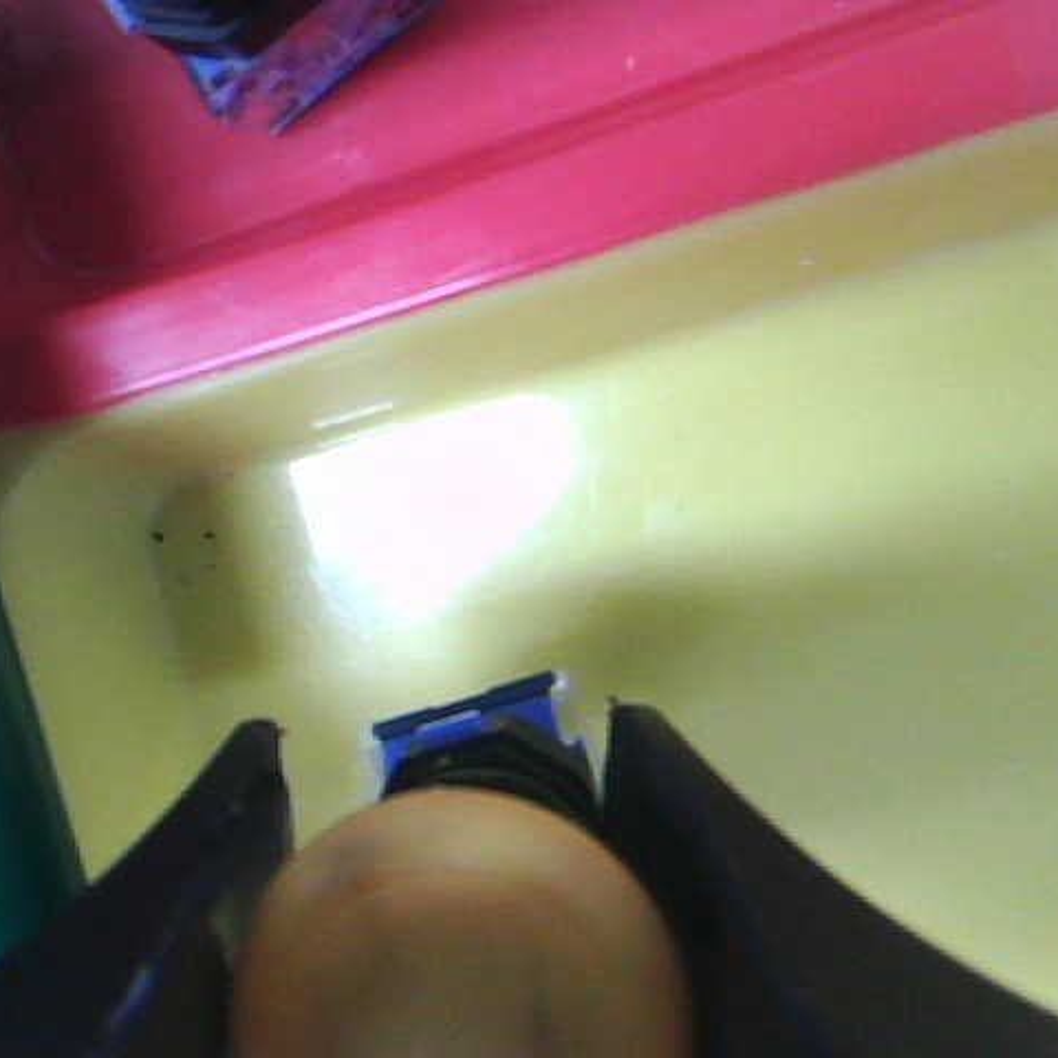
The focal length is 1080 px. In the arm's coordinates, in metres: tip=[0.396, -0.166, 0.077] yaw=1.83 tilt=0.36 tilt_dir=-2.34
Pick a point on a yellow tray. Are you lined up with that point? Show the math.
Yellow tray: pixel (790, 468)
Where the gripper would land: (466, 801)
Error right in the picture ~ 0.039 m
Error up in the picture ~ 0.033 m
Picture right, in the arm's axes = (cos(yaw), sin(yaw)) = (cos(1.83), sin(1.83)) = (-0.256, 0.967)
Picture up, in the arm's axes = (-sin(yaw), cos(yaw)) = (-0.967, -0.256)
Move = error right * picture right + error up * picture up = 0.039 * (-0.256, 0.967) + 0.033 * (-0.967, -0.256) = (-0.042, 0.029) m
New position = tip + move = (0.396, -0.166) + (-0.042, 0.029) = (0.354, -0.137) m
Distance to move = sqrt((-0.042)**2 + 0.029**2) = 0.051 m
Lined up (within 0.02 m)? 0.051 >= 0.02, so no
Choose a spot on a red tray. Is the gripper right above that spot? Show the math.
Red tray: pixel (104, 247)
Where the gripper would land: (466, 801)
Error right in the picture ~ -0.071 m
Error up in the picture ~ 0.073 m
Picture right, in the arm's axes = (cos(yaw), sin(yaw)) = (cos(1.83), sin(1.83)) = (-0.256, 0.967)
Picture up, in the arm's axes = (-sin(yaw), cos(yaw)) = (-0.967, -0.256)
Move = error right * picture right + error up * picture up = -0.071 * (-0.256, 0.967) + 0.073 * (-0.967, -0.256) = (-0.052, -0.087) m
New position = tip + move = (0.396, -0.166) + (-0.052, -0.087) = (0.344, -0.253) m
Distance to move = sqrt((-0.052)**2 + (-0.087)**2) = 0.101 m
Lined up (within 0.02 m)? 0.101 >= 0.02, so no
